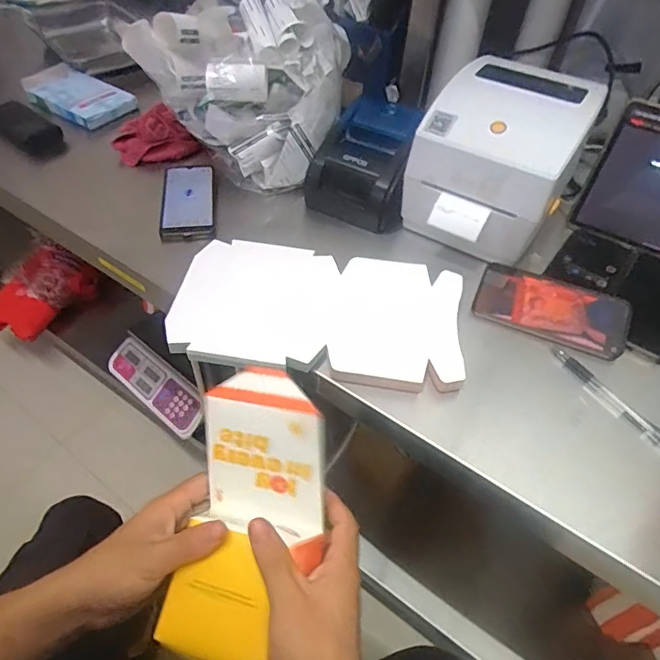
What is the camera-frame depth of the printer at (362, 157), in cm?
69.7
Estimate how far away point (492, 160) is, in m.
0.558
